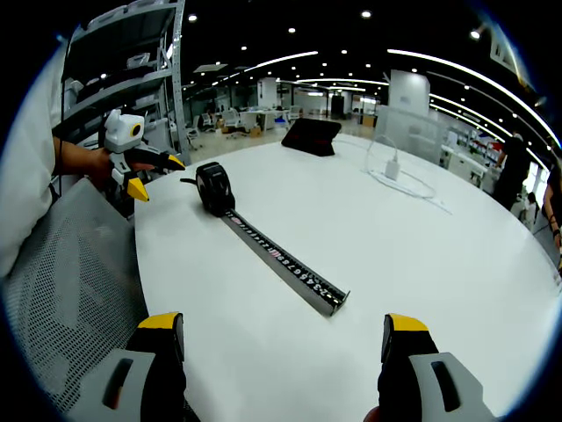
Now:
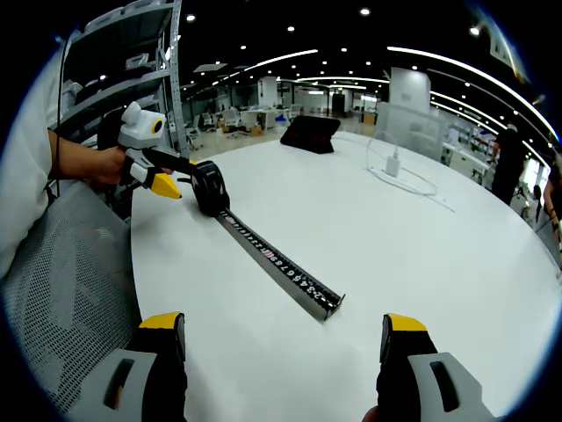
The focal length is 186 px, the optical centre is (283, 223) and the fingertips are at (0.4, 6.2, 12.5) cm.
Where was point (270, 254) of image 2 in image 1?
[276, 254]
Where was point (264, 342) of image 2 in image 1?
[263, 341]
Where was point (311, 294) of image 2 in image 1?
[317, 292]
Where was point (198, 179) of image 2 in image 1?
[204, 180]
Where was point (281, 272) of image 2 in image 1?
[288, 270]
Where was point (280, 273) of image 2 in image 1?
[287, 272]
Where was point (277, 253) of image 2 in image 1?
[283, 253]
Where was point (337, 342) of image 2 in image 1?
[340, 338]
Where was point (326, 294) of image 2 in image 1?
[332, 291]
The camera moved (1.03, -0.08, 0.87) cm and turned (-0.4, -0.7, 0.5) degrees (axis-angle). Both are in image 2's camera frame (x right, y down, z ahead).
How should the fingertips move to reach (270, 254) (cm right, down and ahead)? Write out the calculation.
Match in image 1: (276, 254)
Lens distortion: small
With the camera's turn undone = (276, 254) rotated by (0.4, 0.7, -0.5) degrees = (279, 253)
Parallax in x = 279 − 270 = 9 px, too small to triangulate
Depth by eye ≈ 21.3 cm
Right of the camera = (x − centre x) × depth / focal length = (270 − 283) × 21.3 / 186 = -1.5 cm
Down from the camera = (y − centre y) × depth / focal length = (254 − 223) × 21.3 / 186 = 3.6 cm
Offset = (right, down, depth) − fingertips = (-1.5, 3.6, 21.3) − (0.4, 6.2, 12.5) = (-1.9, -2.6, 8.8) cm
Would the fingertips close on that exact spot? no
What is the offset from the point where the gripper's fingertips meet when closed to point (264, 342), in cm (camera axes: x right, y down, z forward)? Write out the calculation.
Match in image 1: (263, 341)
Lens distortion: too large to triangulate
Depth by eye ≈ 13.8 cm
Right of the camera ≈ -1.7 cm
Down from the camera ≈ 10.3 cm
Offset = (right, down, depth) − fingertips = (-1.7, 10.3, 13.8) − (0.4, 6.2, 12.5) = (-2.1, 4.1, 1.3) cm
Would the fingertips close on that exact spot? no
